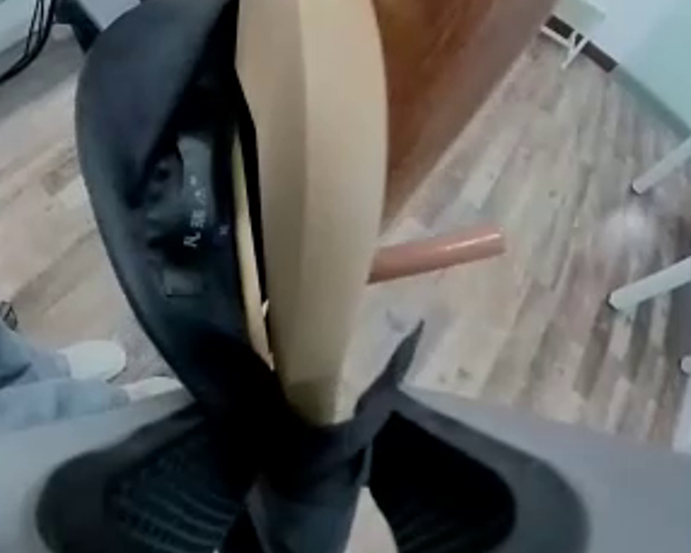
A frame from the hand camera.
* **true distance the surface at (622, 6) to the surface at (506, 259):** 2.02 metres.
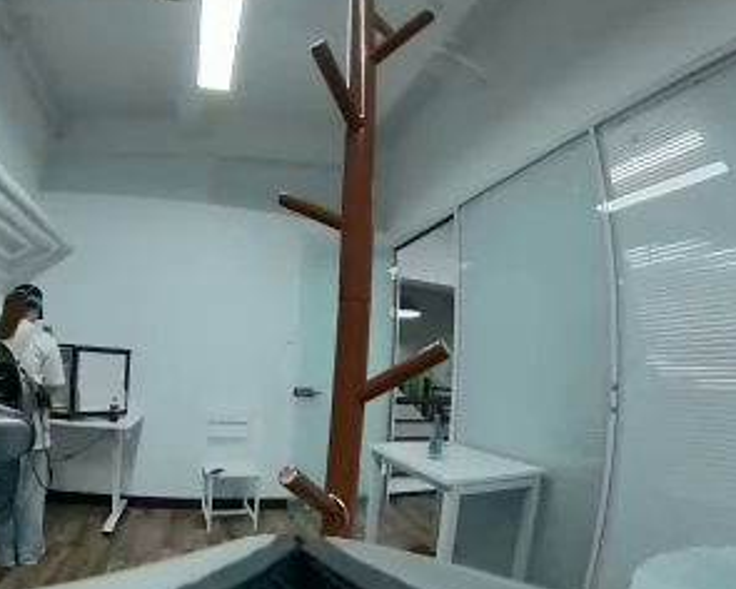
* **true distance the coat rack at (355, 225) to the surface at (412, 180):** 3.28 metres.
